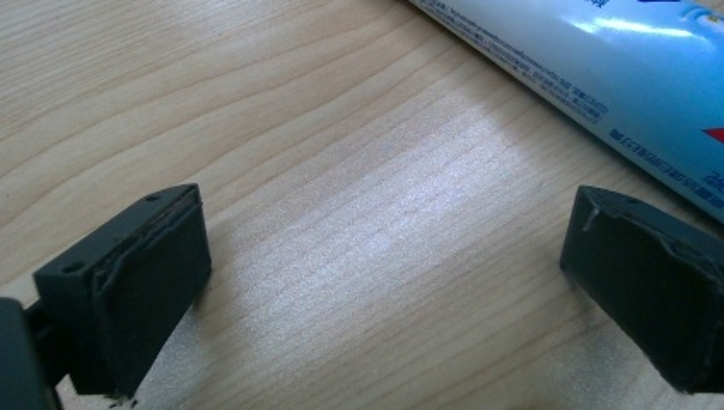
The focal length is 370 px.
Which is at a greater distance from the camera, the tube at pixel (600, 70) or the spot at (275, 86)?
spot at (275, 86)
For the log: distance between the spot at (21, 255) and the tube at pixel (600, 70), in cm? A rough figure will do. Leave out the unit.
16
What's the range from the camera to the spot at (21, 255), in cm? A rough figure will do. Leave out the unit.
10
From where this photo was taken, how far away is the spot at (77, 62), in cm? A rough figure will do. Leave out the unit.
12
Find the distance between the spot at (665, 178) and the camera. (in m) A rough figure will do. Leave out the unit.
0.10
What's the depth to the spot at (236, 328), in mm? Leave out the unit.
91
